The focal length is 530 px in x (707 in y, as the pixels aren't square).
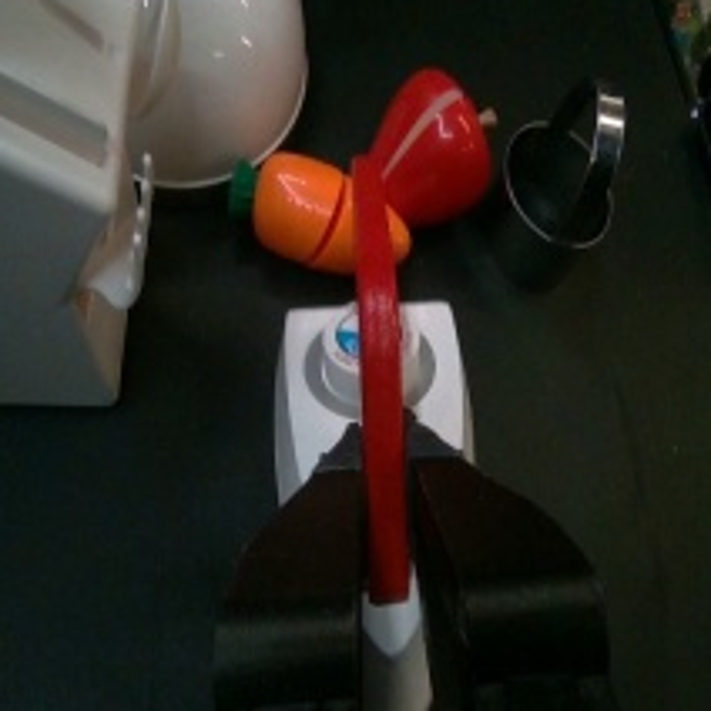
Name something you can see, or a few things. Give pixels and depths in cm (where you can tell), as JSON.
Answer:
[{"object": "carrot", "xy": [303, 202], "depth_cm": 23.2}, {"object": "iron", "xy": [377, 390]}]

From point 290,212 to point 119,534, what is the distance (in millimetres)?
122

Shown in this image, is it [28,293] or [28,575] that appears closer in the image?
[28,293]

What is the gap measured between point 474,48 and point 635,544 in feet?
0.763

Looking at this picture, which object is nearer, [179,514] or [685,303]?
[179,514]

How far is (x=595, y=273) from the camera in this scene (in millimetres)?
291

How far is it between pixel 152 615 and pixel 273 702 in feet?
0.510

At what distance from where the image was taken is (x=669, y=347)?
0.937ft

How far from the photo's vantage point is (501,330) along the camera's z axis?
0.881 feet

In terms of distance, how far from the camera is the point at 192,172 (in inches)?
9.44

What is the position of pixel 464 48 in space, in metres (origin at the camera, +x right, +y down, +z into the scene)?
(0.067, -0.141, 0.322)

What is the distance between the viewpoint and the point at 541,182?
0.276 m

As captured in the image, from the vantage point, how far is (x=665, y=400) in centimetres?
27.5

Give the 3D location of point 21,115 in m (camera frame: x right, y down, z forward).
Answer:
(-0.074, -0.040, 0.119)

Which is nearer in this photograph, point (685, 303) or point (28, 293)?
point (28, 293)

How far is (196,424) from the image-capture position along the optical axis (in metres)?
0.227

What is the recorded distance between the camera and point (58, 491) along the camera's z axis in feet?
0.688
